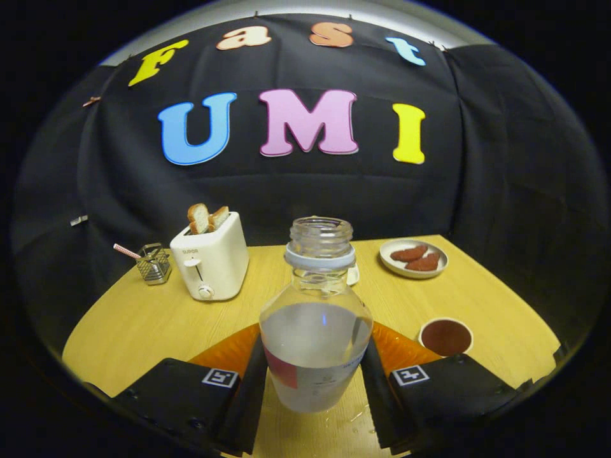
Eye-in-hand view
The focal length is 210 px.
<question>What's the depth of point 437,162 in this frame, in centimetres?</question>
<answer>That's 74.2 centimetres.</answer>
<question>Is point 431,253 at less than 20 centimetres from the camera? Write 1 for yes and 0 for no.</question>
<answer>0</answer>
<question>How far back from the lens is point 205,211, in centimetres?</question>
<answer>47.7 centimetres from the camera.</answer>
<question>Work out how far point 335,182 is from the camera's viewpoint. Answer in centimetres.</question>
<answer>It's roughly 71.5 centimetres from the lens.</answer>
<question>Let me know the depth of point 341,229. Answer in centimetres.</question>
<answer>The camera is 8.7 centimetres from point 341,229.</answer>
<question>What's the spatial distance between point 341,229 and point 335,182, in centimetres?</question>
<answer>My estimate is 66.2 centimetres.</answer>
